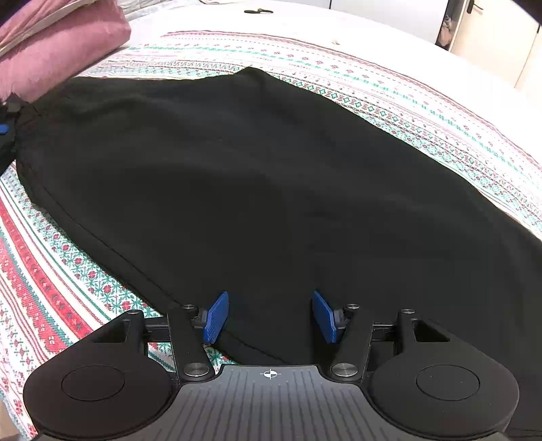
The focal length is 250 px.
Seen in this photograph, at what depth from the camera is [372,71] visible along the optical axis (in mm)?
294

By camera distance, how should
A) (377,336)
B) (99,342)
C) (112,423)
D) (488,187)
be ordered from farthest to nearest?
(488,187)
(377,336)
(99,342)
(112,423)

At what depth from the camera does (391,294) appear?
4.97 inches

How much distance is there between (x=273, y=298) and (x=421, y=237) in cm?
11.2

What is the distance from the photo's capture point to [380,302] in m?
0.124

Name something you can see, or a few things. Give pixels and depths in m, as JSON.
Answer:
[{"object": "patterned blanket", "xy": [406, 101], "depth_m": 0.251}]

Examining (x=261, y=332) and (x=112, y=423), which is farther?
(x=261, y=332)

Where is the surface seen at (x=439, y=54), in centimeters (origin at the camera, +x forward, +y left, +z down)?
(55.1, -56.4, -61.5)

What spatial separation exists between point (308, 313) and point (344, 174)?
0.108 meters

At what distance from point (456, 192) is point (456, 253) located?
0.058 meters

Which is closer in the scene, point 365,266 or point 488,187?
point 365,266

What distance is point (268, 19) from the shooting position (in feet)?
1.578

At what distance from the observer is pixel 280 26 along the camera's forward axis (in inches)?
16.77

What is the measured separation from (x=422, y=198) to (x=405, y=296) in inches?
3.51

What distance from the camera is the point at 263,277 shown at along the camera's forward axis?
0.136m

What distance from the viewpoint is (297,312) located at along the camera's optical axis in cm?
12.5

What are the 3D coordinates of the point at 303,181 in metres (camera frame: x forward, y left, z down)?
(0.175, -0.021, -0.038)

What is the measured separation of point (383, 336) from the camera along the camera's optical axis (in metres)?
0.086
